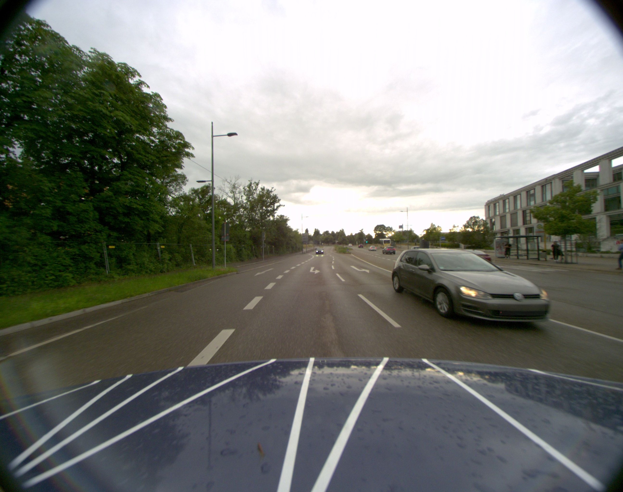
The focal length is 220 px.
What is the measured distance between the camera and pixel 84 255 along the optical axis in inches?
412

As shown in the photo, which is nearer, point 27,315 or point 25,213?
point 27,315

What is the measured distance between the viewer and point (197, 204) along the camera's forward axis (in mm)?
21328

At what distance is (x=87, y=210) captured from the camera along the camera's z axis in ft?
33.5

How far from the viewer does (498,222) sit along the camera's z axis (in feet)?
191

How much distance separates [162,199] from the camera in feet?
52.1

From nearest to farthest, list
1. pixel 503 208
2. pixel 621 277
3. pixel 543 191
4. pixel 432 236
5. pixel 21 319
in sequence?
pixel 21 319, pixel 621 277, pixel 432 236, pixel 543 191, pixel 503 208

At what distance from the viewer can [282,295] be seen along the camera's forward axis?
807 cm

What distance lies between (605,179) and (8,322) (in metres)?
57.5

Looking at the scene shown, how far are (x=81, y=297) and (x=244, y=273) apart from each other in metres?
9.43

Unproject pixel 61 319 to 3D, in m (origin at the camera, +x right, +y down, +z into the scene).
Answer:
(-6.34, 1.79, 5.51)

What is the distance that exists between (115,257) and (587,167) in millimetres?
60069

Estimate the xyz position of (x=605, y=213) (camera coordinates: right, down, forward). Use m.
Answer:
(42.65, -5.11, 31.84)

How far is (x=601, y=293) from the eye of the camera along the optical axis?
8356 mm

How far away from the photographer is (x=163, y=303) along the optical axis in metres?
7.47

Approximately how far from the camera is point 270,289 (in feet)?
30.2

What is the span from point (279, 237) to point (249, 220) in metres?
11.1

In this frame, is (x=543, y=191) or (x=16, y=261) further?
(x=543, y=191)

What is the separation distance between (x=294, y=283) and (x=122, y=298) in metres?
6.38

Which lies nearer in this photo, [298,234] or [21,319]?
[21,319]

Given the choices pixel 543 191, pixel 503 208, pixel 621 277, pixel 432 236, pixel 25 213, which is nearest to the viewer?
pixel 25 213

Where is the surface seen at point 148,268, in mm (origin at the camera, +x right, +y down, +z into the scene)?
(-10140, 1225, 13528)

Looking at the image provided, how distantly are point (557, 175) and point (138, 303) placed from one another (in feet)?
204
